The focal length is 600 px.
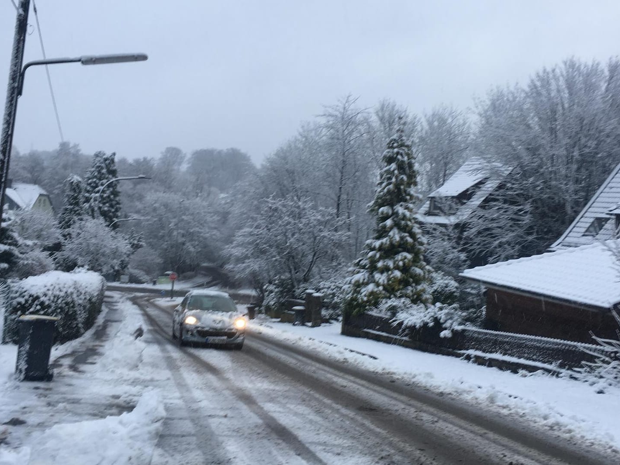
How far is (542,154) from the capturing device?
1213 inches

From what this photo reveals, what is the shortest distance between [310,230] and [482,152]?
35.8 feet

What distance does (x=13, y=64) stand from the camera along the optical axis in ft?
38.8

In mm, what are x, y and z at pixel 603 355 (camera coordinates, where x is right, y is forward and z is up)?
(5988, 12315, -2514)

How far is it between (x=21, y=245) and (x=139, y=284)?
51922mm

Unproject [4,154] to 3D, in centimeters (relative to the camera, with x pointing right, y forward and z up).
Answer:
(-598, 1186, 153)

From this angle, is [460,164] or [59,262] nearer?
[59,262]

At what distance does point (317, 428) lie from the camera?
798 cm

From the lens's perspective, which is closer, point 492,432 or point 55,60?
point 492,432

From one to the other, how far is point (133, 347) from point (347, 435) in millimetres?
7252

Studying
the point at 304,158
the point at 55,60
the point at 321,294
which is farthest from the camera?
the point at 304,158

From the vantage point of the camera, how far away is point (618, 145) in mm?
31184

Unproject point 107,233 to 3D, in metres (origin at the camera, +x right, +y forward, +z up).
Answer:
(-13.20, 39.34, -0.04)

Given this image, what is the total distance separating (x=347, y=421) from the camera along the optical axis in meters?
8.52

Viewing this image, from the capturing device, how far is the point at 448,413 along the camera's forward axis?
9659 millimetres

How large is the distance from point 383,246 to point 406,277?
1.51 meters

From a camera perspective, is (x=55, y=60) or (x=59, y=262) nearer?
(x=55, y=60)

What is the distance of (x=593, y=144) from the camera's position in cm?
3025

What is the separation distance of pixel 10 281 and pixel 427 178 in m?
38.6

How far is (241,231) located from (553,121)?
65.9 feet

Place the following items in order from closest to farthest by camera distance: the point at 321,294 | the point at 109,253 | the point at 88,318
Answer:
the point at 88,318 → the point at 321,294 → the point at 109,253

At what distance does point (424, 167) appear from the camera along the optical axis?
5154cm

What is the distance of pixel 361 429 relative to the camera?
8.05 m
